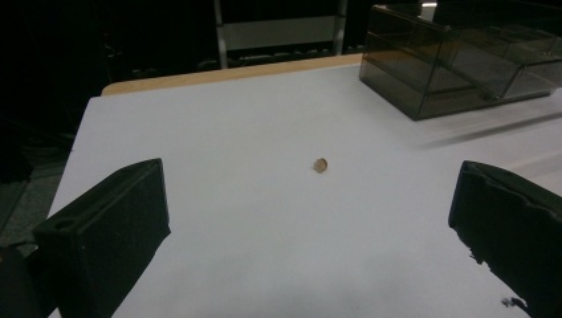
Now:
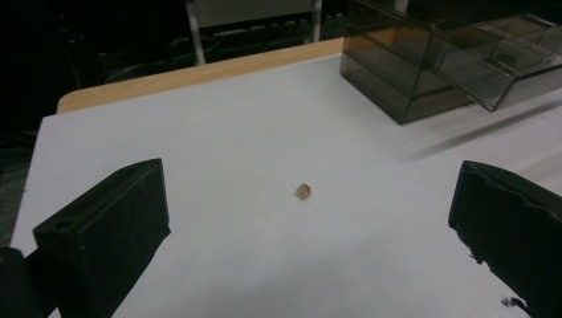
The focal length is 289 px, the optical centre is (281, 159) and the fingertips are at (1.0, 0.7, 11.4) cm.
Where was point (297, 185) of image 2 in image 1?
[315, 159]
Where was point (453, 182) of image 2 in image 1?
[455, 179]
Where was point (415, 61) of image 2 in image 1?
[428, 59]
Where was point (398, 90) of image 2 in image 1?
[412, 87]
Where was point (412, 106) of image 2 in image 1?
[426, 103]
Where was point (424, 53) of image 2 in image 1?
[437, 52]
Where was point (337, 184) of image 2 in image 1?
[351, 163]
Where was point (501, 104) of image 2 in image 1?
[509, 89]
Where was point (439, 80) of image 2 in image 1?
[451, 76]
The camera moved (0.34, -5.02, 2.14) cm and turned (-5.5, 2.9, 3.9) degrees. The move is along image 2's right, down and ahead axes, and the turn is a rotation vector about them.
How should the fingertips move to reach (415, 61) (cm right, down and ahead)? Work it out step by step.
Same point in image 1: (428, 59)
Lens distortion: small
With the camera's turn undone = (428, 59) rotated by (5.5, -2.9, -3.9) degrees = (407, 20)
Shift in y = 20 - 61 = -41 px
Pixels from centre = 20 - 159 = -139 px
Depth = (focal length · move down - pixels from centre · move ahead) / shift = (289 · (-5.02) - (-139) · 2.14) / (-41) = (-1450.78 - (-297.46)) / (-41) = -1153.32 / (-41) = 28.1 cm
Right of the camera ≈ 13.1 cm
Down from the camera ≈ -9.6 cm
Offset = (right, down, depth) - fingertips = (13.1, -9.6, 28.1) - (1.0, 0.7, 11.4) = (12.1, -10.3, 16.7) cm
Between the fingers? no
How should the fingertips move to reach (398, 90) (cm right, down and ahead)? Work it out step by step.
Same point in image 1: (412, 87)
Lens distortion: small
With the camera's turn undone = (412, 87) rotated by (5.5, -2.9, -3.9) degrees = (392, 50)
Shift in y = 50 - 90 = -40 px
Pixels from centre = 50 - 159 = -109 px
Depth = (focal length · move down - pixels from centre · move ahead) / shift = (289 · (-5.02) - (-109) · 2.14) / (-40) = (-1450.78 - (-233.26)) / (-40) = -1217.52 / (-40) = 30.4 cm
Right of the camera ≈ 12.5 cm
Down from the camera ≈ -7.3 cm
Offset = (right, down, depth) - fingertips = (12.5, -7.3, 30.4) - (1.0, 0.7, 11.4) = (11.5, -8.0, 19.0) cm
Between the fingers? no
